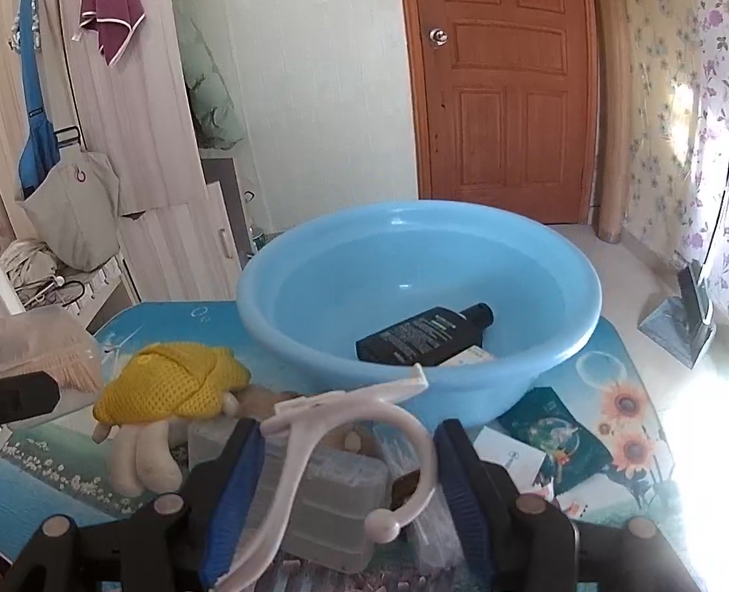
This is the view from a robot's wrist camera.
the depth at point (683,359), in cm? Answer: 96.1
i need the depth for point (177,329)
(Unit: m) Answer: 0.404
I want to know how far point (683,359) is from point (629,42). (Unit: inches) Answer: 51.6
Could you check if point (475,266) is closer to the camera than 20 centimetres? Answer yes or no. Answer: no
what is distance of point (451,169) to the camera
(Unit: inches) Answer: 65.3
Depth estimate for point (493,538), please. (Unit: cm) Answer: 6.7
